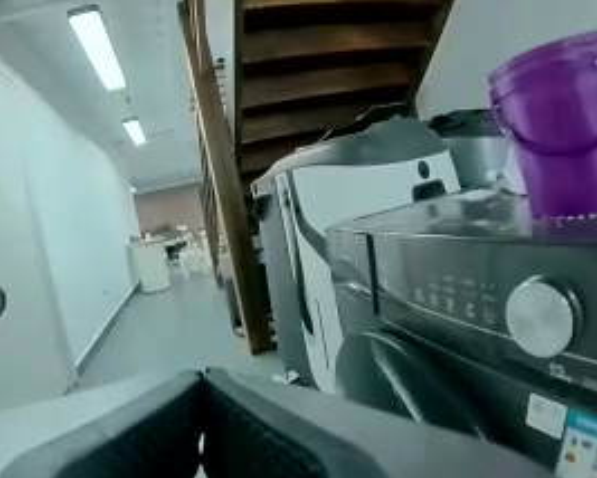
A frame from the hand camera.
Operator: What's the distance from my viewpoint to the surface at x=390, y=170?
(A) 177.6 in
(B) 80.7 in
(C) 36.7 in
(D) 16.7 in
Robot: (C) 36.7 in
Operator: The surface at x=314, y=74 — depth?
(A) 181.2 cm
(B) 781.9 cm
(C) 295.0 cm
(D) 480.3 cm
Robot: (A) 181.2 cm
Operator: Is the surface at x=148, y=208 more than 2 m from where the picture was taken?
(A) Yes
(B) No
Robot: (A) Yes
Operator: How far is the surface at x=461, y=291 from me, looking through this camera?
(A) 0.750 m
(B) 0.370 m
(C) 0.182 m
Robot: (B) 0.370 m
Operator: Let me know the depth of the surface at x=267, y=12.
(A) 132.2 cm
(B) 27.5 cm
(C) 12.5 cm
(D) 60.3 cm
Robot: (A) 132.2 cm
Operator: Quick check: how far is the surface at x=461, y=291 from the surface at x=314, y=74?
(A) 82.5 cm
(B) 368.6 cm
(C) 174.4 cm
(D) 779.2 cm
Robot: (C) 174.4 cm
